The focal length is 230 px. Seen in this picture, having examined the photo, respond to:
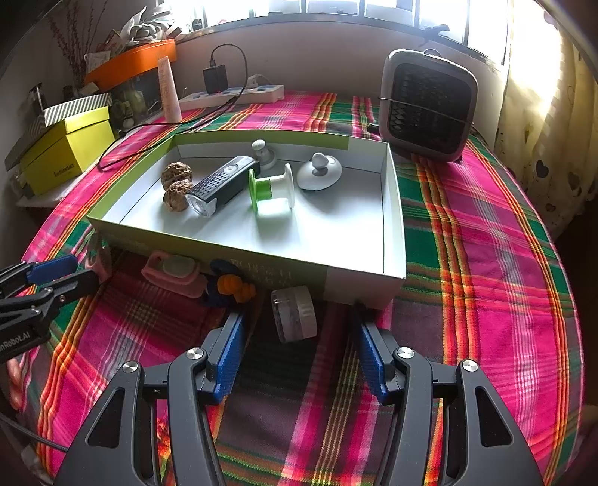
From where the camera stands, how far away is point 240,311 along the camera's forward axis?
111 millimetres

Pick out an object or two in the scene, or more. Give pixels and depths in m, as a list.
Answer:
- white knob (320, 172): 0.176 m
- grey tape roll (295, 314): 0.101 m
- green spool (265, 187): 0.159 m
- grey fan heater (430, 105): 0.188 m
- bike light (221, 185): 0.165 m

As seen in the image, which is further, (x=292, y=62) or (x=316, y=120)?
(x=292, y=62)

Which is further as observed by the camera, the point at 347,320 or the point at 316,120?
the point at 316,120

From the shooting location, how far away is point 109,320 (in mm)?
120

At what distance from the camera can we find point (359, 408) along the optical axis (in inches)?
3.65

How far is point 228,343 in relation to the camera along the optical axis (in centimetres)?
8.6

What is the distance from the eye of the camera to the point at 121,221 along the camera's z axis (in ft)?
0.582

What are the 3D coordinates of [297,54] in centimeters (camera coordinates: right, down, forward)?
(0.0, -48.2, 41.1)

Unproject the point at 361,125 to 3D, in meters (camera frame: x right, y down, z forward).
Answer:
(0.098, -0.192, 0.303)

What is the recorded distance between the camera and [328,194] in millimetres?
188

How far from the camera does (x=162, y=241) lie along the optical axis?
0.123m

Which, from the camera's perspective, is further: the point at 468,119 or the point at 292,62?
the point at 292,62

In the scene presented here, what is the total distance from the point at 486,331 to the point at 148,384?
187 mm

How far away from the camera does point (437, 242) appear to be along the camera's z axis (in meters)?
0.156

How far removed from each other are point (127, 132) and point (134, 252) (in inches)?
18.34

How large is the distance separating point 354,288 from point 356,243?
0.052 meters

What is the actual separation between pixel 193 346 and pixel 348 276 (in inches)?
3.67
